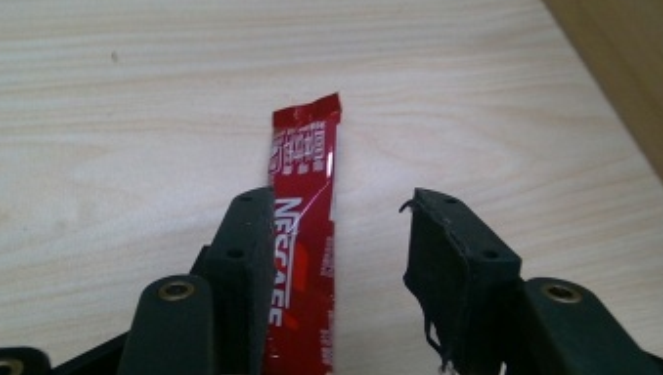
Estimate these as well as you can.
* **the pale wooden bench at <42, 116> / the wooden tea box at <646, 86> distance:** 22.0cm
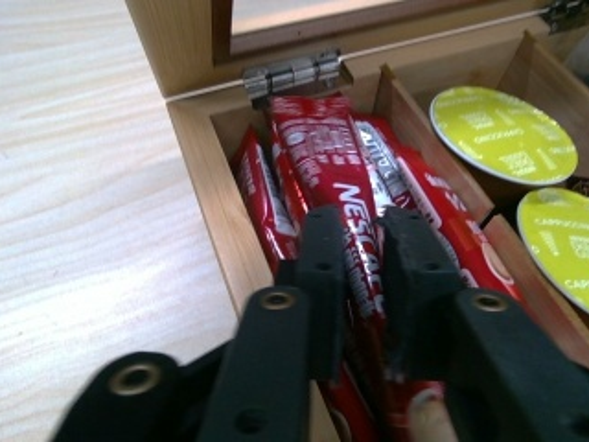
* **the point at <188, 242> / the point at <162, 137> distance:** 7.1cm
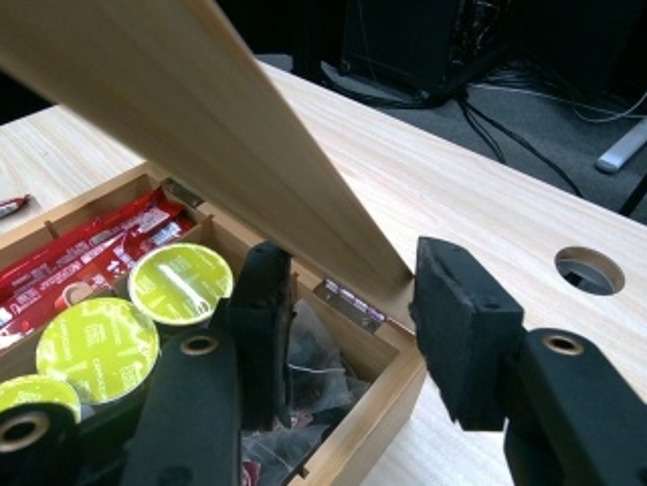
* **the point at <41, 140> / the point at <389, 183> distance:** 36.5cm
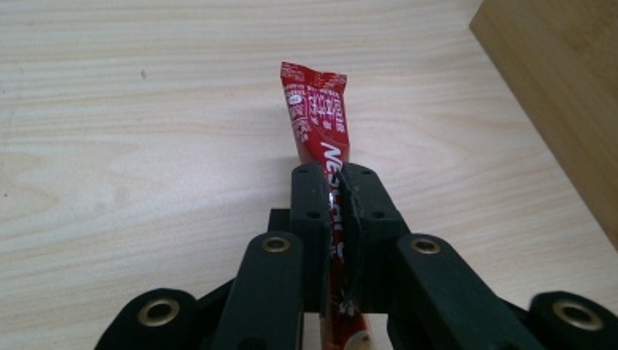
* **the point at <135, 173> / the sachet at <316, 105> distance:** 8.8cm
